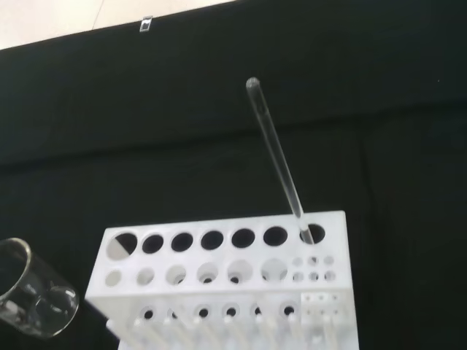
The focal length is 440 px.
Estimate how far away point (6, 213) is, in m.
0.609
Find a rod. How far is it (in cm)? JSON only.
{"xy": [277, 160], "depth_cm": 31.5}
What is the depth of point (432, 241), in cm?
44.0
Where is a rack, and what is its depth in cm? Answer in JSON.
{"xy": [220, 277], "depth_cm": 37.1}
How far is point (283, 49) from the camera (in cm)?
69.2
